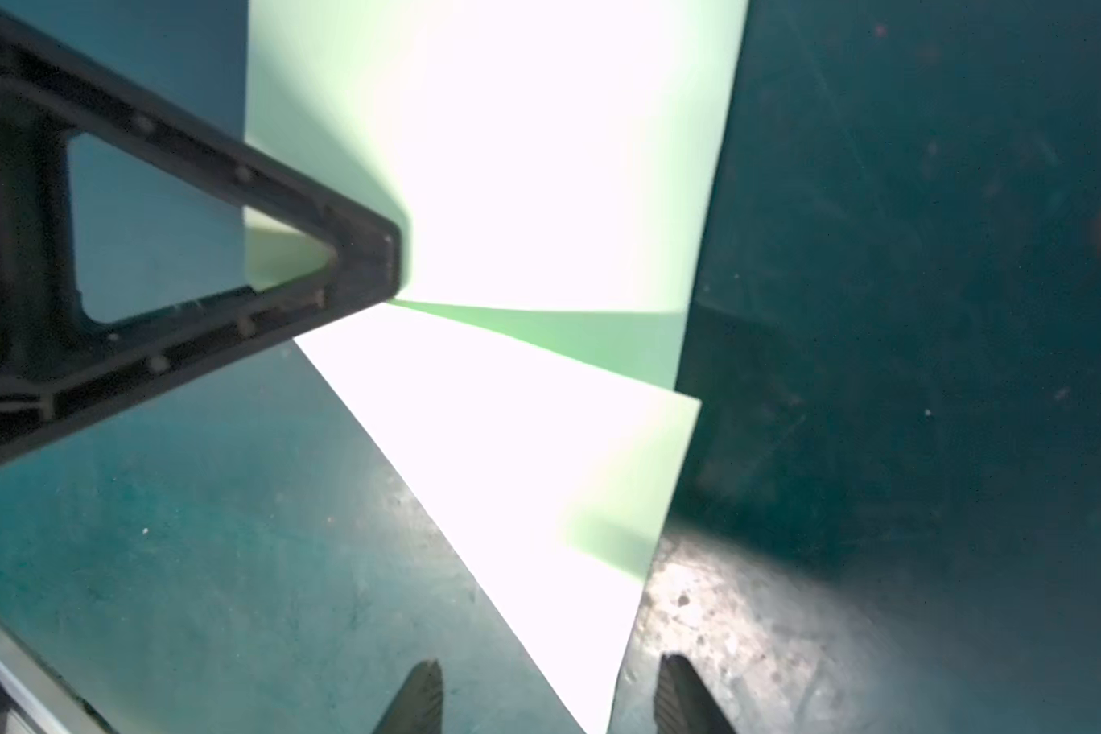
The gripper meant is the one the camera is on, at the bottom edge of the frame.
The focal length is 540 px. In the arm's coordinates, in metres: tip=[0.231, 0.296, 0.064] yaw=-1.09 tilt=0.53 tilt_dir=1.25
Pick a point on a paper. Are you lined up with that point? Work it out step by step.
Paper: pixel (533, 447)
Going straight down, the gripper lands at: (602, 570)
Gap right in the picture ≈ -0.018 m
Gap up in the picture ≈ 0.030 m
Picture right, in the arm's axes = (cos(yaw), sin(yaw)) = (cos(-1.09), sin(-1.09)) = (0.462, -0.887)
Picture up, in the arm's axes = (-sin(yaw), cos(yaw)) = (0.887, 0.462)
Move = gap right · picture right + gap up · picture up = -0.018 · (0.462, -0.887) + 0.030 · (0.887, 0.462) = (0.018, 0.030) m
New position = tip + move = (0.231, 0.296) + (0.018, 0.030) = (0.249, 0.326) m
Distance to move = √(0.018² + 0.030²) = 0.035 m
Lined up (within 0.02 m)? 0.035 ≥ 0.02, so no
